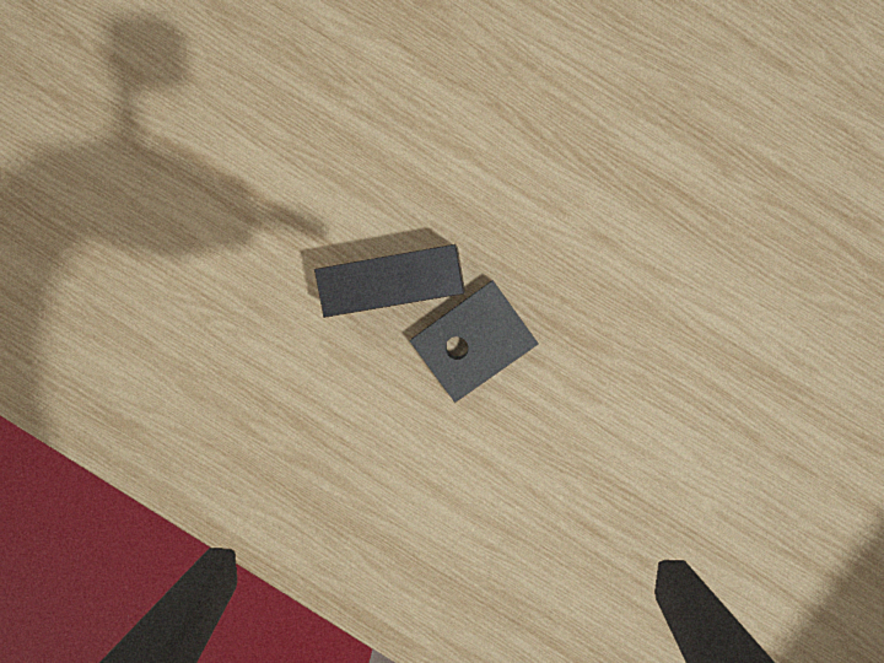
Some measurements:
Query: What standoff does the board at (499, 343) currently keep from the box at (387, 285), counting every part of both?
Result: 0.5 centimetres.
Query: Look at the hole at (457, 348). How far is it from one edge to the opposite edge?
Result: 1.7 centimetres.
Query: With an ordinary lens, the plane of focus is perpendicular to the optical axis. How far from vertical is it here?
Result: 83°.
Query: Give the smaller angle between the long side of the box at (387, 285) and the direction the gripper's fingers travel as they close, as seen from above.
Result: 11°.
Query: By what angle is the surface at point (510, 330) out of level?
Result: 0°.
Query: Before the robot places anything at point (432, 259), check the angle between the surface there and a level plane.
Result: 0°.
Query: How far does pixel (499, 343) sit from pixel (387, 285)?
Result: 9.4 centimetres.
